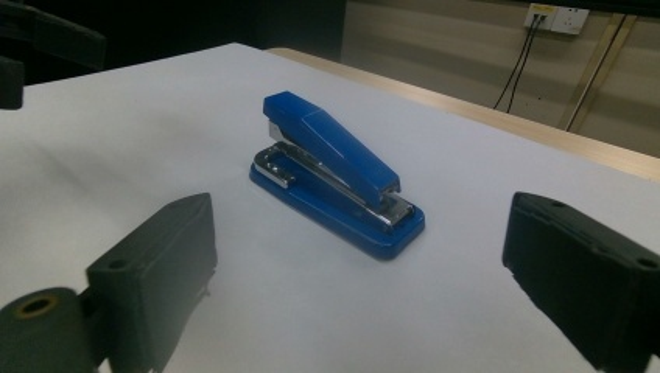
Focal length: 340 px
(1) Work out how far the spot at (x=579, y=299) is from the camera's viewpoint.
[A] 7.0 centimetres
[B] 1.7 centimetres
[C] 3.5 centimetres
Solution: [A]
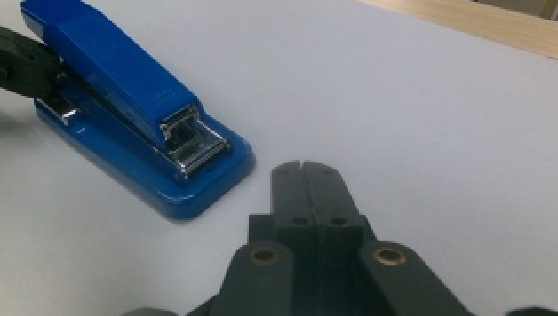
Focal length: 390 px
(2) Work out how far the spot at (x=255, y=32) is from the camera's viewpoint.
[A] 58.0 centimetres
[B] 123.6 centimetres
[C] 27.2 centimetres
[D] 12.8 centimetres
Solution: [C]
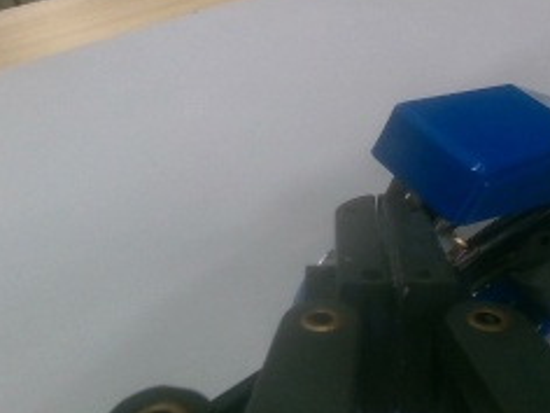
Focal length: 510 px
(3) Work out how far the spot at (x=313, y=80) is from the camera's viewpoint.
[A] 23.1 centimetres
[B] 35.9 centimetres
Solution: [A]
